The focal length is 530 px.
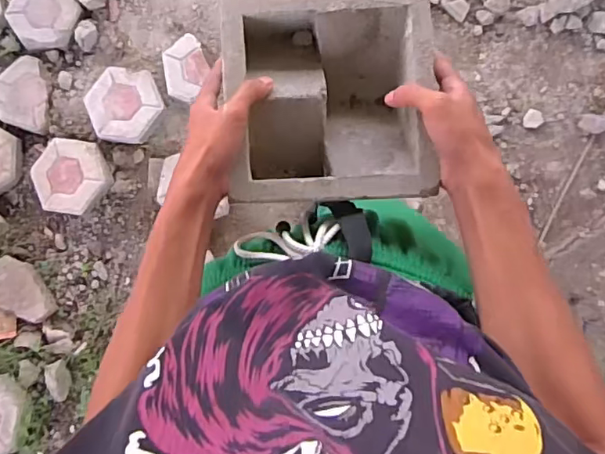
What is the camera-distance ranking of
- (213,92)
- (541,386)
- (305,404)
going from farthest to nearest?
(213,92)
(541,386)
(305,404)

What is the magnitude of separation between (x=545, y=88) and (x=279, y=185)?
4.001 feet

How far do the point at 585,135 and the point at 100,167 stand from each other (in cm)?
128.5

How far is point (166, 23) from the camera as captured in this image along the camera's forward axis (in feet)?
4.67

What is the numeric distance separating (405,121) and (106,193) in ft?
3.51

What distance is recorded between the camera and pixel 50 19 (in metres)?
1.36

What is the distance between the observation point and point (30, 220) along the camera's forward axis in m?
1.40

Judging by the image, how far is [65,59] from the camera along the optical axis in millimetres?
1411

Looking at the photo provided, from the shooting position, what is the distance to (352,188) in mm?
497

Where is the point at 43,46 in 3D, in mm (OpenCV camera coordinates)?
(-716, -497, 1364)

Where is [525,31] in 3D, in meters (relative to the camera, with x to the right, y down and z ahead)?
(0.585, -0.526, 1.457)

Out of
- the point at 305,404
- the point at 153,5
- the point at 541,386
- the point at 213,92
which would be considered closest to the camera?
the point at 305,404

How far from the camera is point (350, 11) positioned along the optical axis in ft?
1.63

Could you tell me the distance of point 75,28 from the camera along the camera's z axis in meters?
1.37

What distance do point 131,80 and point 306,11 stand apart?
100.8 centimetres

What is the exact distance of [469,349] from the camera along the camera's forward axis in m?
0.39

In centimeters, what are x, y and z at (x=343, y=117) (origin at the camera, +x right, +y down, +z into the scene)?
(4.0, -11.5, 55.5)

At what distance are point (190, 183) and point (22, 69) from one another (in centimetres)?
120.5

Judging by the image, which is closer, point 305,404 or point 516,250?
point 305,404

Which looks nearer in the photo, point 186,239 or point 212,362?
point 212,362

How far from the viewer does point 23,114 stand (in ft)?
4.50

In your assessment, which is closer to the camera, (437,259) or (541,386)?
(541,386)

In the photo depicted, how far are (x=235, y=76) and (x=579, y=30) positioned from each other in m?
1.28
